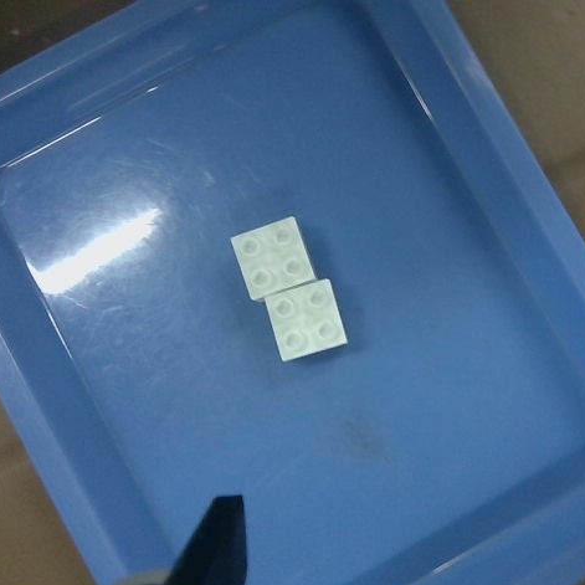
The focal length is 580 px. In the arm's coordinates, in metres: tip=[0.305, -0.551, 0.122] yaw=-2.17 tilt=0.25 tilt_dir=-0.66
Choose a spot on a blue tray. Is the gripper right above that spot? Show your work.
Blue tray: at (431, 456)
Going straight down, the gripper lands at: (397, 449)
Error right in the picture ≈ 0.016 m
Error up in the picture ≈ -0.005 m
Picture right, in the arm's axes = (cos(yaw), sin(yaw)) = (cos(-2.17), sin(-2.17)) = (-0.564, -0.826)
Picture up, in the arm's axes = (-sin(yaw), cos(yaw)) = (0.826, -0.564)
Move = error right × picture right + error up × picture up = 0.016 × (-0.564, -0.826) + (-0.005) × (0.826, -0.564) = (-0.013, -0.010) m
Goal = tip + move = (0.305, -0.551) + (-0.013, -0.010) = (0.292, -0.561) m
Distance to move = √((-0.013)² + (-0.010)²) = 0.016 m
Lined up (within 0.02 m)? 0.016 < 0.02, so yes
